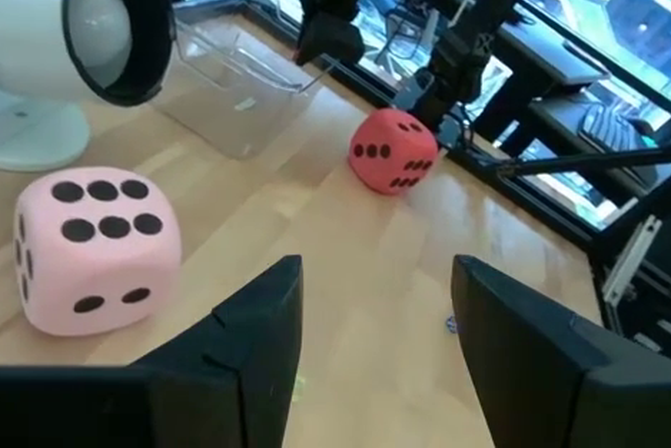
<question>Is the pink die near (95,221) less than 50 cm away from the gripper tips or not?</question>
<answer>yes</answer>
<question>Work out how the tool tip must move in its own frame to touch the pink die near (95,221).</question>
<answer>left: 15.9 cm, down: 5.9 cm, forward: 17.1 cm</answer>
